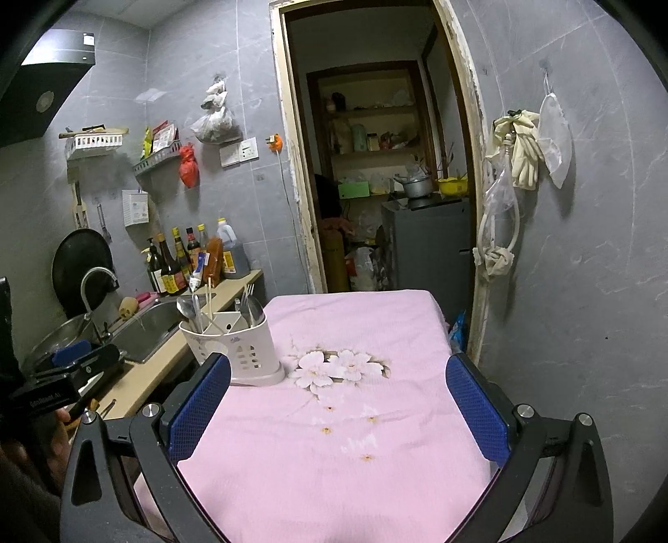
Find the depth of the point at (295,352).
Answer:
52.2 cm
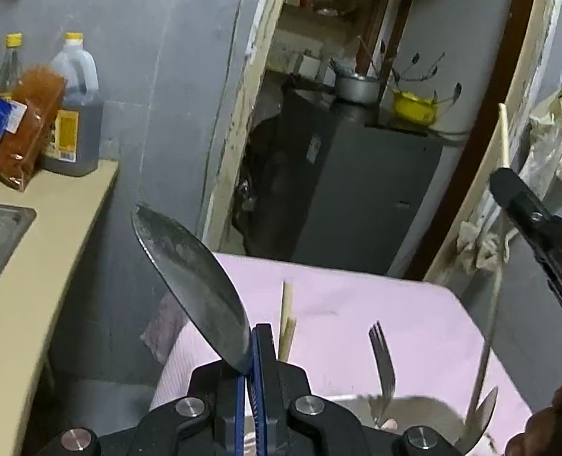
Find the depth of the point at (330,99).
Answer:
148.0 cm
